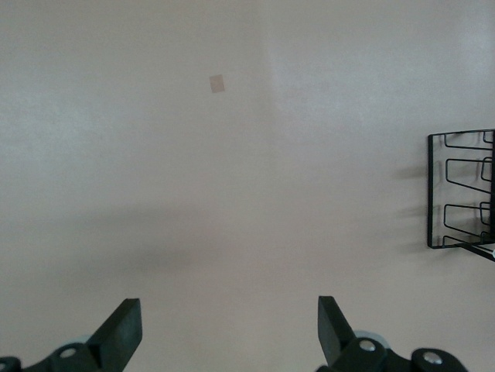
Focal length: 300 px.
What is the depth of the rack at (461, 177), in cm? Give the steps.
Actual size ≈ 23.1 cm
Edges: (461, 131), (461, 247)
Apparent size = 247 - 131 = 116 px
Depth = focal length * actual size / apparent size = 300 * 23.1 / 116 = 59.7 cm
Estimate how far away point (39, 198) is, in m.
0.565
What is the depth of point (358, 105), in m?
0.559
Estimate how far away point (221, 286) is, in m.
0.601
